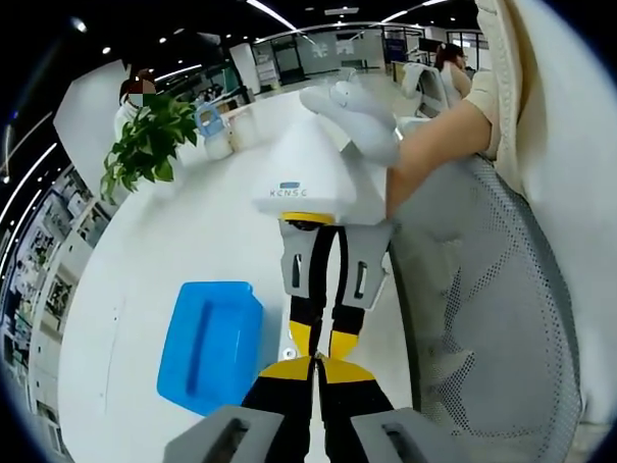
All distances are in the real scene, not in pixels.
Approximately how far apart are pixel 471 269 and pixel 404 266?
0.097 m

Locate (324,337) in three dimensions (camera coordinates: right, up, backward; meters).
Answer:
(0.019, -0.124, -0.231)

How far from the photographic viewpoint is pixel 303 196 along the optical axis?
0.090 metres

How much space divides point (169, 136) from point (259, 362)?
61.0 centimetres

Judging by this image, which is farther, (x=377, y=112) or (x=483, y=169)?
(x=483, y=169)

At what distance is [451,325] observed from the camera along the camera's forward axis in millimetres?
194

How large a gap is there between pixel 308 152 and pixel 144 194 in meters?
0.989

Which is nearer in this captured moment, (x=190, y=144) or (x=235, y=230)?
(x=235, y=230)

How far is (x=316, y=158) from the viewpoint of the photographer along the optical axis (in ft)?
0.291

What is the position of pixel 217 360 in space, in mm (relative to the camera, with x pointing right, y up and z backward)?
(-124, -168, -230)

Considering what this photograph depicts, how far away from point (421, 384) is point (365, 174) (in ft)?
0.756

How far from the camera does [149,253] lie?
1.429ft

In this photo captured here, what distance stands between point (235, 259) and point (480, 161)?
1.238 ft

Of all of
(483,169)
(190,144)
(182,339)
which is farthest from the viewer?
(190,144)

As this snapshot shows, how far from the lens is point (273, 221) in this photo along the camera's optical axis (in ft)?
1.269

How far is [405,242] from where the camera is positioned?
0.291 m

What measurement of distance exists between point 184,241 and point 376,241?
1.411ft

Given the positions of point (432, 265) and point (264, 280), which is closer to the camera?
point (432, 265)

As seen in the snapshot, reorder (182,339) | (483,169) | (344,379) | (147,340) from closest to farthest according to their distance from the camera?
(344,379) < (483,169) < (182,339) < (147,340)

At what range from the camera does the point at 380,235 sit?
0.138 meters

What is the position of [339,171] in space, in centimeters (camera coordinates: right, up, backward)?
(1.3, 2.5, -8.7)

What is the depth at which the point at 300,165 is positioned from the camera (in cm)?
9.1

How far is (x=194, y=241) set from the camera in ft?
1.351
